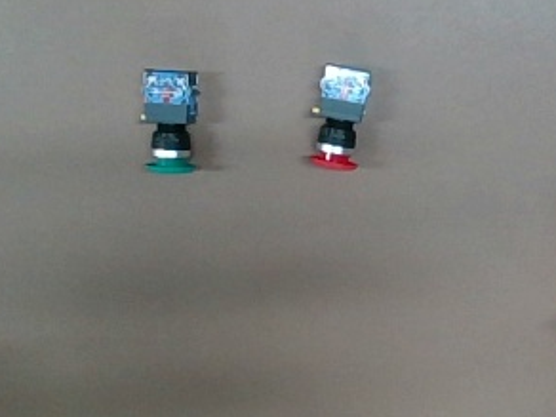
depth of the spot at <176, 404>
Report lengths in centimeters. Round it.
66cm
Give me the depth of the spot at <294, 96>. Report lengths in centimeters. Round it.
59cm
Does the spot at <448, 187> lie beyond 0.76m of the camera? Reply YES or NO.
NO
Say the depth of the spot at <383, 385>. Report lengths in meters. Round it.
0.63m
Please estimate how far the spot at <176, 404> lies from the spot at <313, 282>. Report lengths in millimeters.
168mm
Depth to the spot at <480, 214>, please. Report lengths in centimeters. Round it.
58cm
